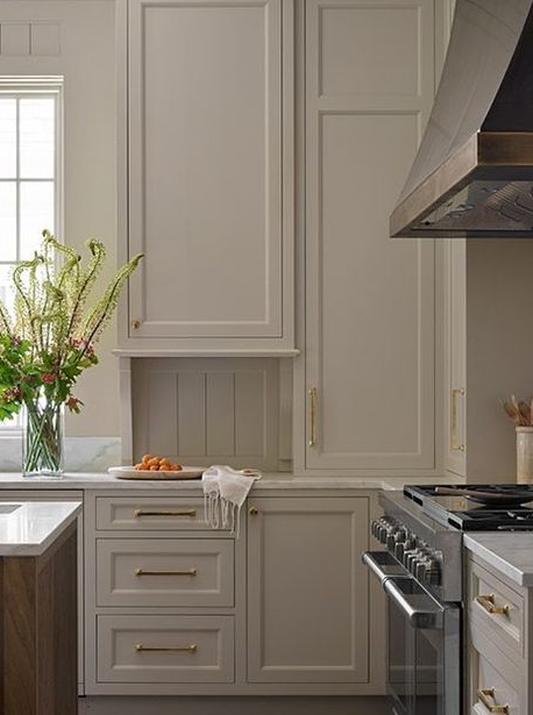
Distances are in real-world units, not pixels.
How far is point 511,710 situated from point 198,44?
298 centimetres

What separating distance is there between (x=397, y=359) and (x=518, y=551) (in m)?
2.05

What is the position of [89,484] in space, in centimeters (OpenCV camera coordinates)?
(-65, 46, 444)

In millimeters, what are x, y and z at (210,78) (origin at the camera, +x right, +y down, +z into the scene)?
(-215, -1057, 4688)

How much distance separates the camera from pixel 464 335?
4.32 meters

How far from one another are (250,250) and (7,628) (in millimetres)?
2300

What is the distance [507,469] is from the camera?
14.0ft

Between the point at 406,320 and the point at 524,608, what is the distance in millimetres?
2358

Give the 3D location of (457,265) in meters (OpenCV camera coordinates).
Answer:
(0.68, -0.33, 4.43)

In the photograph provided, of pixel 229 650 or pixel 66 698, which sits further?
pixel 229 650

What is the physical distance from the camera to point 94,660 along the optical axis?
4397mm

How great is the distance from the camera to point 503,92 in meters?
2.89

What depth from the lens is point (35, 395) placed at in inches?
179

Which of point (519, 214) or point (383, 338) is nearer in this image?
point (519, 214)

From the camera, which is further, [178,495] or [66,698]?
[178,495]

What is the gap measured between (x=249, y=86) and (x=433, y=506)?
2.01 meters

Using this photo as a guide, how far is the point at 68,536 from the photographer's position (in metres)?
3.35

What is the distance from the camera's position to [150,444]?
4955mm

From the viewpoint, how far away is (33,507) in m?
3.41

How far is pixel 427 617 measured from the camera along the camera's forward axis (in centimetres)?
306

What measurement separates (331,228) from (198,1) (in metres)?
0.99
